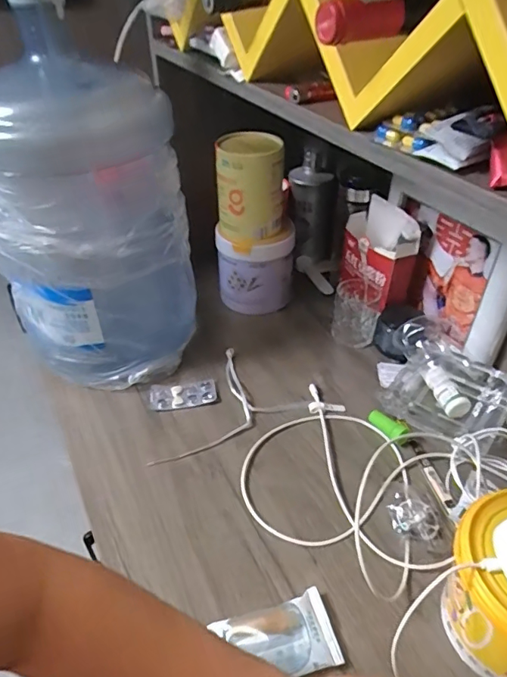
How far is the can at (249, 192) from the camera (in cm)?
75.7
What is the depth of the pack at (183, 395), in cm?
69.7
